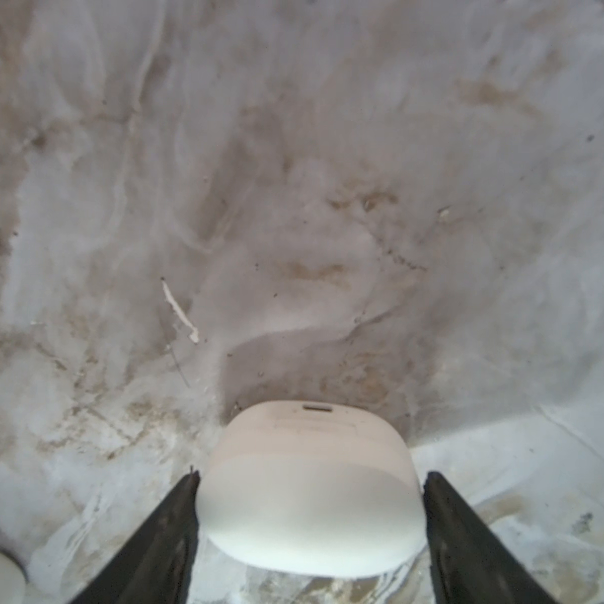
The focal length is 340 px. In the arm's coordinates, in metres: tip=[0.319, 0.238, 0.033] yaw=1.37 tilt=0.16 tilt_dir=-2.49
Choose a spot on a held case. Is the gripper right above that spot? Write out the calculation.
Held case: pixel (310, 497)
Spot straight below the gripper: (307, 491)
Error right in the picture ≈ 0.002 m
Error up in the picture ≈ 0.009 m
Picture right, in the arm's axes = (cos(yaw), sin(yaw)) = (cos(1.37), sin(1.37)) = (0.199, 0.980)
Picture up, in the arm's axes = (-sin(yaw), cos(yaw)) = (-0.980, 0.199)
Move = error right × picture right + error up × picture up = 0.002 × (0.199, 0.980) + 0.009 × (-0.980, 0.199) = (-0.008, 0.004) m
Target = tip + move = (0.319, 0.238) + (-0.008, 0.004) = (0.311, 0.242) m
Length of the move = √((-0.008)² + 0.004²) = 0.009 m
Lined up (within 0.02 m)? 0.009 < 0.02, so yes
